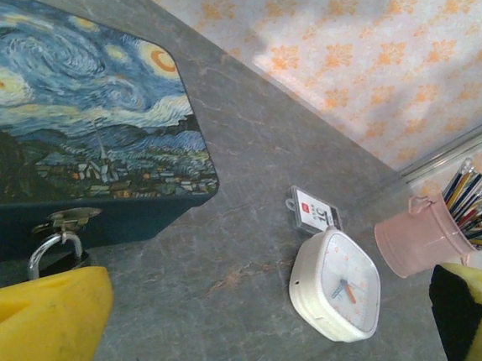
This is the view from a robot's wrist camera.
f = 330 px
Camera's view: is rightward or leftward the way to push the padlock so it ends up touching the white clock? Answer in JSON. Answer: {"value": "rightward"}
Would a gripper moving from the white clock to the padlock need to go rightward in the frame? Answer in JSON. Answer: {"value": "no"}
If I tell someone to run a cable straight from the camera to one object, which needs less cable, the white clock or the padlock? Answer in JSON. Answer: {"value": "the padlock"}
